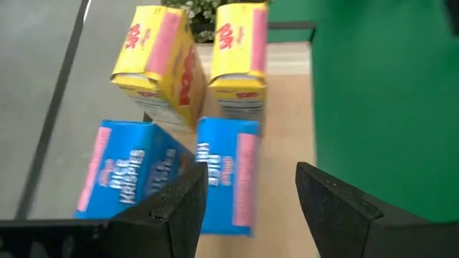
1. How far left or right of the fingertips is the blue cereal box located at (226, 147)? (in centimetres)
Left 1.3 centimeters
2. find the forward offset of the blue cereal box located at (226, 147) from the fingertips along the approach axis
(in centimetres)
3.4 centimeters
